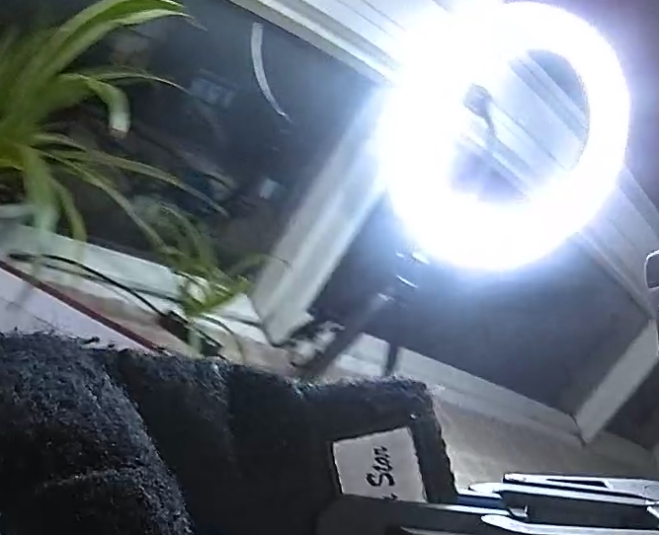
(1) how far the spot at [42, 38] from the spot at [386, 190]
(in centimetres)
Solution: 39.3cm
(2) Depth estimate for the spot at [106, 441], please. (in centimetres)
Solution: 9.2cm
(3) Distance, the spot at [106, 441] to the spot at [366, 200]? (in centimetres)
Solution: 57.1cm
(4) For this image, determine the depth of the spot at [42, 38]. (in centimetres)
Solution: 35.0cm
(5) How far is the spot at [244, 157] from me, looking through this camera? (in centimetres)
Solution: 61.8cm
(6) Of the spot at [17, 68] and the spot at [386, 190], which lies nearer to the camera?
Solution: the spot at [17, 68]
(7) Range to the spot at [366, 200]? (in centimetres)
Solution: 64.9cm
